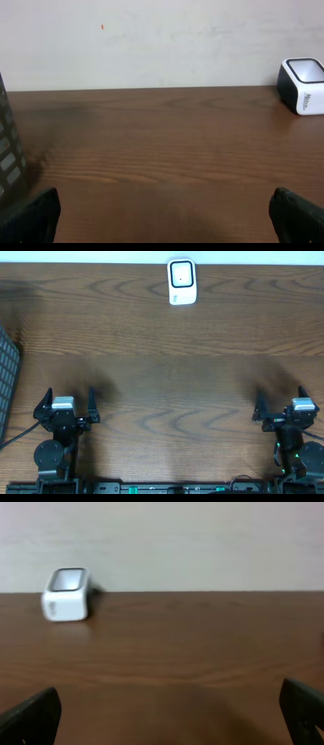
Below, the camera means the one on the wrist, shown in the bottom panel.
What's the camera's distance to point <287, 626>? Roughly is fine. 45 centimetres
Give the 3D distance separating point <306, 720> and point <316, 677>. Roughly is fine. 31 centimetres
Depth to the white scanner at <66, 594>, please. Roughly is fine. 44 centimetres
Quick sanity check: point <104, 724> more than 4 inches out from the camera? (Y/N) Y
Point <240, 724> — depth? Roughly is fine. 26 centimetres
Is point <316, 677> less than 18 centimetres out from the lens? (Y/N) N
